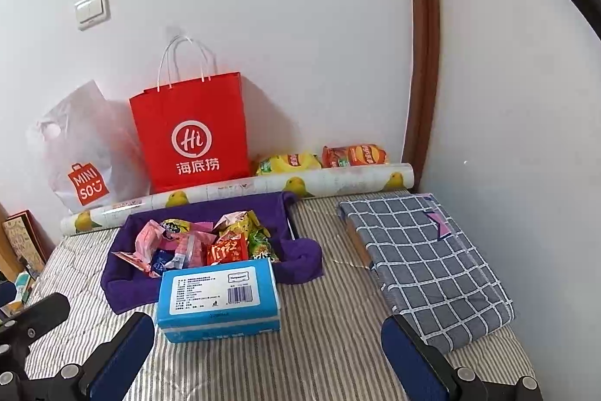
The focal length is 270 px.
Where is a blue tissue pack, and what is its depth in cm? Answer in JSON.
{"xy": [220, 300], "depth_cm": 31.8}
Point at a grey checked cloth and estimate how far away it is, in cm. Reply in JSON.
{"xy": [435, 278], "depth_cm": 35.8}
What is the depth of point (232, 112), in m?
0.485
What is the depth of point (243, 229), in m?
0.446
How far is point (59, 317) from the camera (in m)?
0.118
